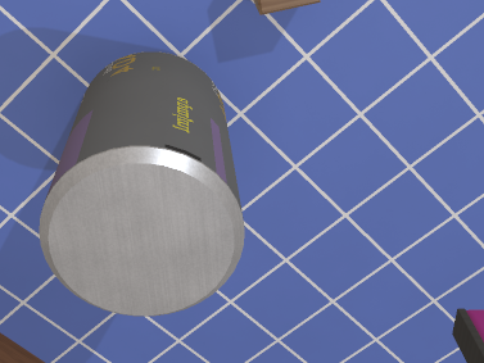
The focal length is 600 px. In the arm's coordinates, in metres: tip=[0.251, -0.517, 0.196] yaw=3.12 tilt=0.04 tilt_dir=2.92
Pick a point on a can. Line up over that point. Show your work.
Can: pixel (145, 191)
Going straight down, the gripper lands at: (169, 11)
Offset right in the picture ≈ -0.008 m
Offset up in the picture ≈ -0.033 m
Picture right, in the arm's axes = (cos(yaw), sin(yaw)) = (cos(3.12), sin(3.12)) = (-1.000, 0.022)
Picture up, in the arm's axes = (-sin(yaw), cos(yaw)) = (-0.022, -1.000)
Move = offset right × picture right + offset up × picture up = -0.008 × (-1.000, 0.022) + (-0.033) × (-0.022, -1.000) = (0.009, 0.033) m
Target = tip + move = (0.251, -0.517) + (0.009, 0.033) = (0.260, -0.484) m
Length of the move = √(0.009² + 0.033²) = 0.034 m
Already lined up (within 0.02 m)? 0.034 ≥ 0.02, so no
